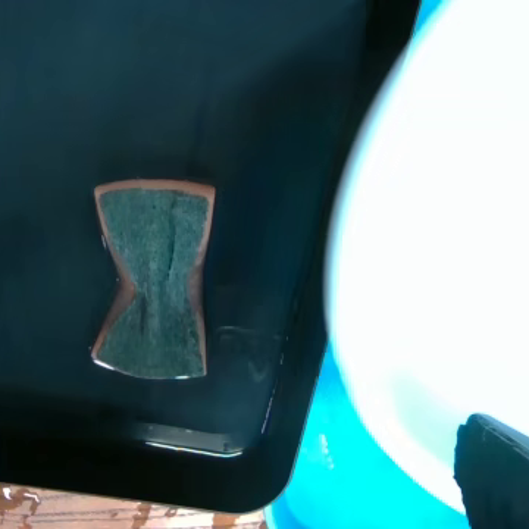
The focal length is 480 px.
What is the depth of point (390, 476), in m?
0.277
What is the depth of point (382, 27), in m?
0.216
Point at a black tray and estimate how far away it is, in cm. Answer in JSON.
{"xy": [21, 118], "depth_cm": 21.8}
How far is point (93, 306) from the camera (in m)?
0.238
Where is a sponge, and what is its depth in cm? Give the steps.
Pixel: (155, 279)
Edges: (151, 378), (155, 180)
Apparent size = sqrt((155 - 151)^2 + (378 - 180)^2) = 198 px
Physical size: about 9.1 cm
Depth = focal length * physical size / apparent size = 480 * 9.1 / 198 = 22.1 cm
